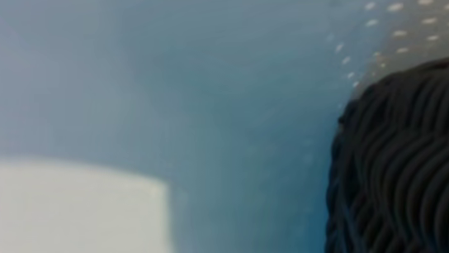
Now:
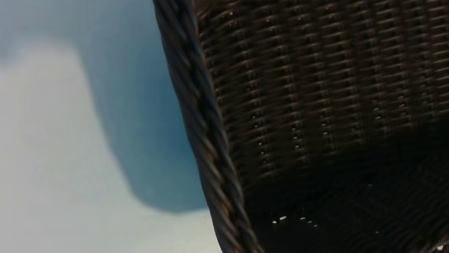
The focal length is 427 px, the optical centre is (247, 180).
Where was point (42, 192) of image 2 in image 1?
out of view
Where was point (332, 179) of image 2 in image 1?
out of view
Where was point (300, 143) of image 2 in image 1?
out of view
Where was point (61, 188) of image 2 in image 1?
out of view
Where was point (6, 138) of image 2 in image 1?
out of view
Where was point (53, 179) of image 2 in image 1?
out of view
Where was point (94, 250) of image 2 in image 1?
out of view
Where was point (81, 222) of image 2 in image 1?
out of view
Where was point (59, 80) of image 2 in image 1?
out of view
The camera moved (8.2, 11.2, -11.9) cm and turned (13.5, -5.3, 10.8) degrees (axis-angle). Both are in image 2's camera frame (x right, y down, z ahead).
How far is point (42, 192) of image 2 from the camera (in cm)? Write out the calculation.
In image 1: out of view, so can't triangulate
Depth by eye ≈ 18.3 cm
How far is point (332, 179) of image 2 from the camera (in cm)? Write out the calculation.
In image 1: out of view, so can't triangulate
Depth by eye ≈ 22.2 cm
